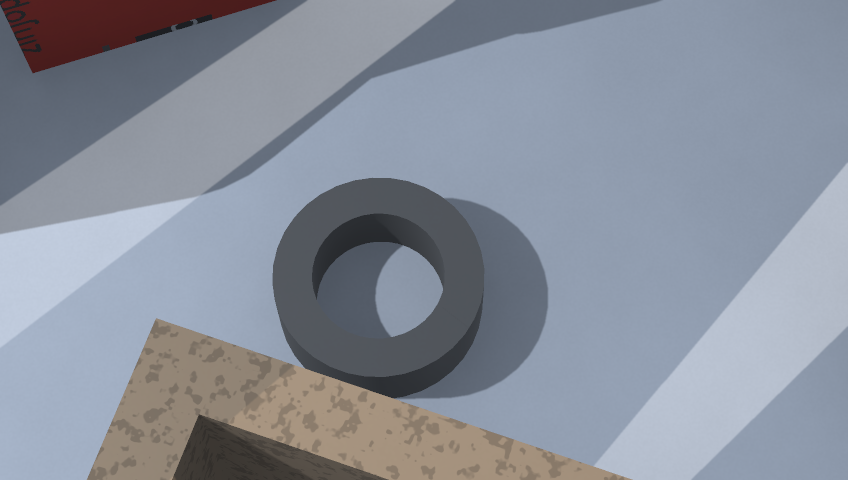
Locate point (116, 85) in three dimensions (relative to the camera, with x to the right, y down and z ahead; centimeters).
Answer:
(-8.1, -4.1, 46.1)

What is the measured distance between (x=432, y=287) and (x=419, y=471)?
14.2 cm

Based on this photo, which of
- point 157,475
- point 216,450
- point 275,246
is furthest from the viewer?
point 275,246

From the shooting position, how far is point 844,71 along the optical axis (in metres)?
0.462

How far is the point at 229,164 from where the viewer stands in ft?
1.486

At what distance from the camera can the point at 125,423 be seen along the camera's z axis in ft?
0.998

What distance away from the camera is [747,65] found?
0.462m

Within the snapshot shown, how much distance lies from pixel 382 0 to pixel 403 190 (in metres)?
0.066

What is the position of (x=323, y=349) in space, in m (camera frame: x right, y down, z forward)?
(-0.024, 0.026, 0.415)

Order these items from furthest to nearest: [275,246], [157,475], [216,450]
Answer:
[275,246], [216,450], [157,475]

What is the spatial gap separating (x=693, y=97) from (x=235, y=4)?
12.3 cm

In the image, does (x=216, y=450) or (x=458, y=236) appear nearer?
(x=216, y=450)

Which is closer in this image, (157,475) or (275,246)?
(157,475)

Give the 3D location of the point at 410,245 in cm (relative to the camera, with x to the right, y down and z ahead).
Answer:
(-0.3, 0.1, 44.2)

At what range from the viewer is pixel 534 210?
44.8 cm

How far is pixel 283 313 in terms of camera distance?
0.418 m

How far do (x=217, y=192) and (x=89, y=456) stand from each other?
0.075 meters

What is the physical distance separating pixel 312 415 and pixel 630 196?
0.167m

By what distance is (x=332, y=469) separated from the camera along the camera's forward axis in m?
0.308

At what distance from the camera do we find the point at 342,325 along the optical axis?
0.437 m

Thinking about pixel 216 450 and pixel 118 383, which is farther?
pixel 118 383

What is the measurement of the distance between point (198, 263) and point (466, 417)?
79mm

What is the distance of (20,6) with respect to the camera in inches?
16.96
